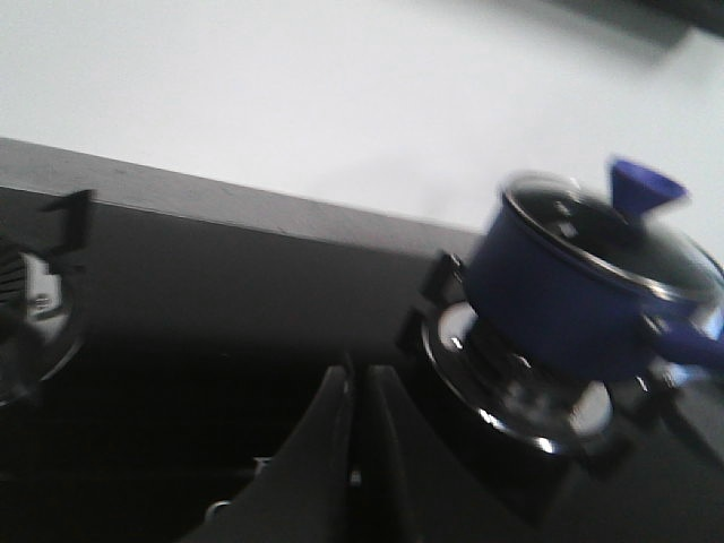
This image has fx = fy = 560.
To be in line with the purple lid knob located at (639, 189), the fingertips should slide 18.4 centimeters right.
In the gripper's forward direction, the gap from the tips to the purple lid knob located at (639, 189) measures 25.6 centimeters.
